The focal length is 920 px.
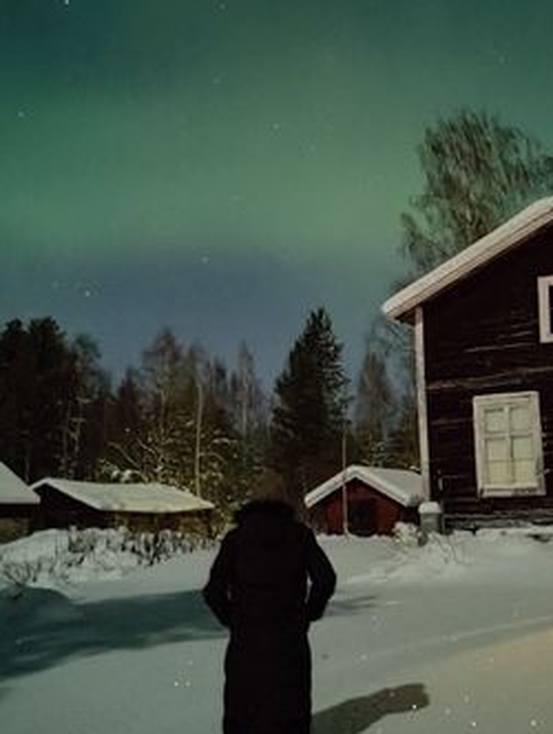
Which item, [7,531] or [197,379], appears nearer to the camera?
[7,531]

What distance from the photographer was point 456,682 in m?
6.26

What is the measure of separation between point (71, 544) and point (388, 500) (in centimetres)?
1704

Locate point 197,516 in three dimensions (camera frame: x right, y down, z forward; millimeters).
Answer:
(-3492, 6672, 43278)

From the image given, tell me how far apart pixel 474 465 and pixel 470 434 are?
1.94 ft

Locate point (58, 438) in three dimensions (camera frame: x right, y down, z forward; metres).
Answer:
(-12.40, 3.97, 54.63)

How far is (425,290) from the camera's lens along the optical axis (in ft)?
59.5

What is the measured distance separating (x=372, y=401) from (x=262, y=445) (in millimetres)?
8541

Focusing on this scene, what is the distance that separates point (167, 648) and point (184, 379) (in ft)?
159

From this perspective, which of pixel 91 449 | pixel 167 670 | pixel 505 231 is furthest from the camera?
pixel 91 449

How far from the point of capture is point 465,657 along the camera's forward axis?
22.8ft

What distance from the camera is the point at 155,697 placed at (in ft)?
22.5

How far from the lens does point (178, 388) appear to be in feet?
176

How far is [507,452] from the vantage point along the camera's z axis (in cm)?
1745

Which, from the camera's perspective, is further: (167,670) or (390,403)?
(390,403)

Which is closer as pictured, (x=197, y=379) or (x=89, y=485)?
(x=89, y=485)

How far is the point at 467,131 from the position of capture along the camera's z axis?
28.2 m

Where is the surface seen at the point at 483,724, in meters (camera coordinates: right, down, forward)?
(1.17, 1.98, 5.35)

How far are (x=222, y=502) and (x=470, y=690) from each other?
4397 centimetres

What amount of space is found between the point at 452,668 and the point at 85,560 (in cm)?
1118

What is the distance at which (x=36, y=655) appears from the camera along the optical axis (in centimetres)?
842

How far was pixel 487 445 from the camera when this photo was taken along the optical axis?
57.9ft

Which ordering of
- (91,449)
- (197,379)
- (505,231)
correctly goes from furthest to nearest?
(91,449) > (197,379) > (505,231)
